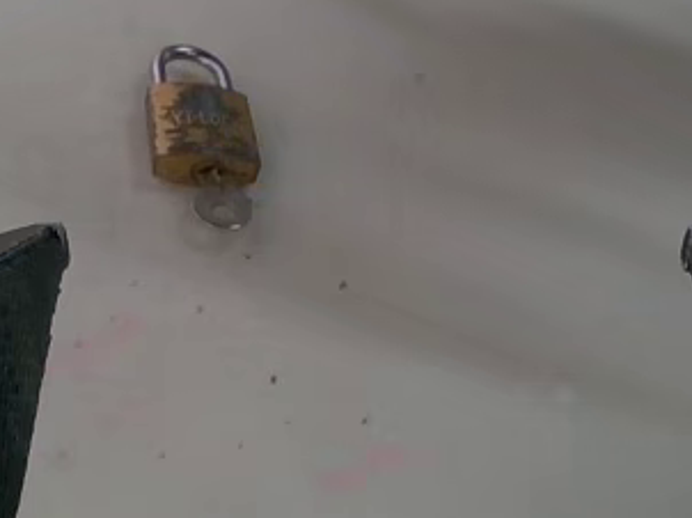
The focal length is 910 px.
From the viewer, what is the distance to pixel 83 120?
189 millimetres

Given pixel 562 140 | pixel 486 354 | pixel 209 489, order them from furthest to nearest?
pixel 562 140, pixel 486 354, pixel 209 489

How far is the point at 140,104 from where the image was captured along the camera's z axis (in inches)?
7.78

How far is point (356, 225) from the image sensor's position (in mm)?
193

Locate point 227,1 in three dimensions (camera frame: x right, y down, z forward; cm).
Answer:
(-3.1, -6.8, 23.2)

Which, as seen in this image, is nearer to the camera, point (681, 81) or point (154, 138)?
point (154, 138)

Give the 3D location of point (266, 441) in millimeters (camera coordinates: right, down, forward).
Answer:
(-13, 31, 155)

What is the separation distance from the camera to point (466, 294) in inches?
7.47

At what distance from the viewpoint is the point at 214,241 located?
18.0 cm

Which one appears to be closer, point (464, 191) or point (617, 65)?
point (464, 191)

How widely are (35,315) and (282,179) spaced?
108mm

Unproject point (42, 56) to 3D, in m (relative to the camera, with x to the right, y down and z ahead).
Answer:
(-0.068, -0.046, 0.197)

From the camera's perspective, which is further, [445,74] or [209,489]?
[445,74]

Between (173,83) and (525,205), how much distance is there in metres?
0.086

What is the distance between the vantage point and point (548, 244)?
20.6 cm

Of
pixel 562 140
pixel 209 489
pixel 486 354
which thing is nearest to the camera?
pixel 209 489

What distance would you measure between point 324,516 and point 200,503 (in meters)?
0.020

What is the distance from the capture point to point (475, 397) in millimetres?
174

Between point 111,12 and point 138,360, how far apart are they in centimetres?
9.9

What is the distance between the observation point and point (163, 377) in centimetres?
15.7

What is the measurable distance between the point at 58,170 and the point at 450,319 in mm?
84

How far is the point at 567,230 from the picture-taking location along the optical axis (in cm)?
21.1

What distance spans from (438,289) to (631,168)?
77mm
